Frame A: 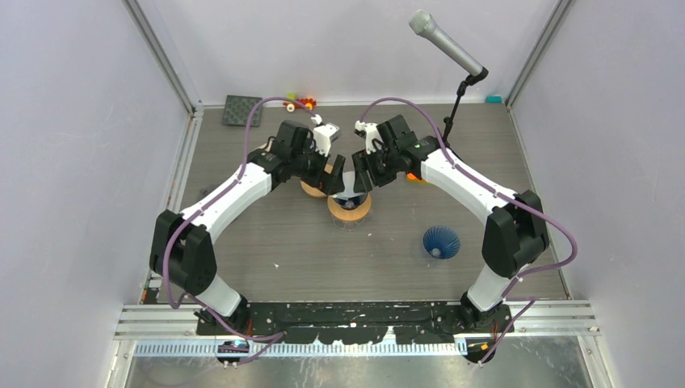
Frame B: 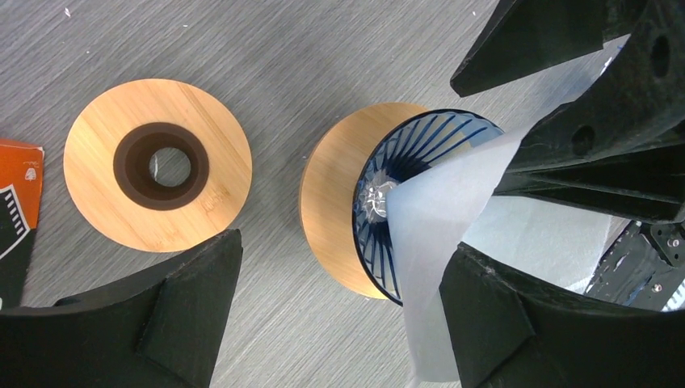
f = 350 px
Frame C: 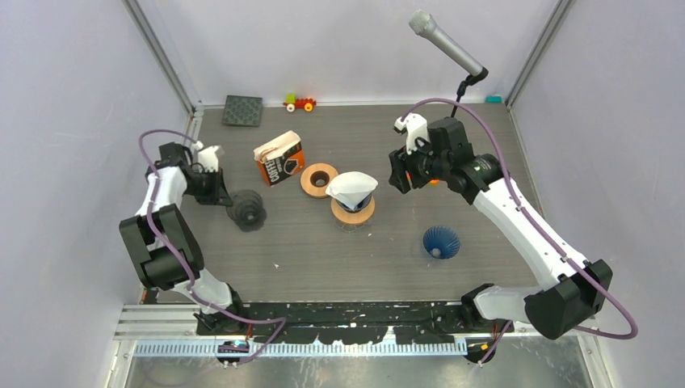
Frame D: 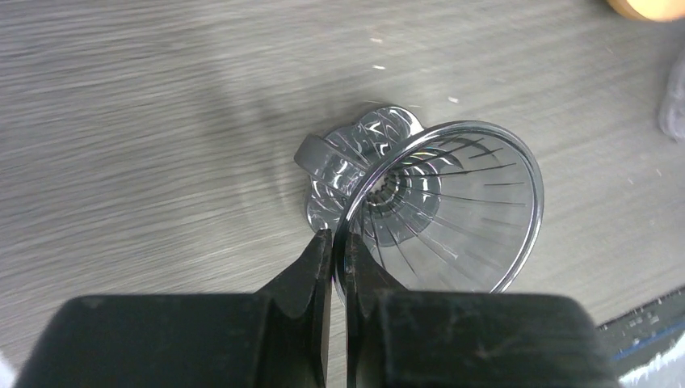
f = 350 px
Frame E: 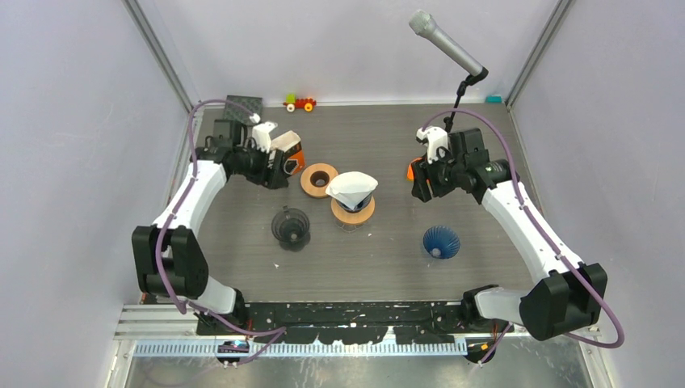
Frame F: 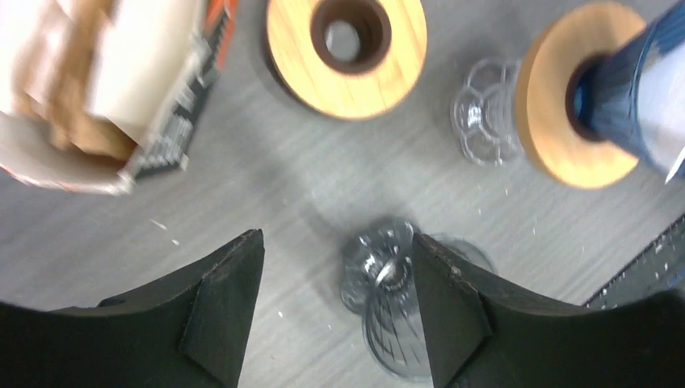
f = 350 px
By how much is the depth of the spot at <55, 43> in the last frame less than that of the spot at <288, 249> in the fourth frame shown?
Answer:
94mm
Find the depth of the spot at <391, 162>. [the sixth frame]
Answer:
approximately 300mm
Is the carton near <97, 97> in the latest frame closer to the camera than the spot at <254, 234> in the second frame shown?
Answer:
yep
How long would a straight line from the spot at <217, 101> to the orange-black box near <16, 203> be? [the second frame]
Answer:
approximately 141mm
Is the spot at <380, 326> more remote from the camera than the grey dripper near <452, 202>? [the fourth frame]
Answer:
nope
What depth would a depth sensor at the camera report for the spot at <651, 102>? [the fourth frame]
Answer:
approximately 280mm
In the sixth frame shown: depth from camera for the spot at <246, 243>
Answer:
approximately 125mm
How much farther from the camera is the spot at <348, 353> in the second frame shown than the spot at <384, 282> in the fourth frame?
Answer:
222mm
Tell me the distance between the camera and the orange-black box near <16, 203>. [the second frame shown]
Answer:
approximately 218mm
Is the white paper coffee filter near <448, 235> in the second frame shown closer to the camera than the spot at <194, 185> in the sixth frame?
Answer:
yep
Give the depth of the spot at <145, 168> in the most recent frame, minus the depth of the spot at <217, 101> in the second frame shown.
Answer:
-90mm
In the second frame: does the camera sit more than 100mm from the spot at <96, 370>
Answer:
nope
